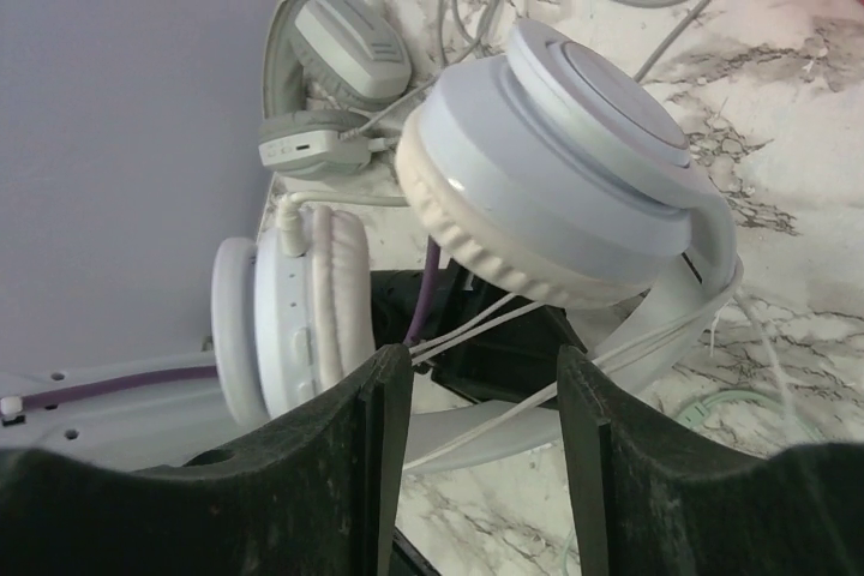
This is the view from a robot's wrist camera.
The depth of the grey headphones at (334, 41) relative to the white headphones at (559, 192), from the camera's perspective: farther.
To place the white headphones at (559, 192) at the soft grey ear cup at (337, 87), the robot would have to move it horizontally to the left in the image.
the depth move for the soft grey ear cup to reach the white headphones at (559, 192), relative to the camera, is closer
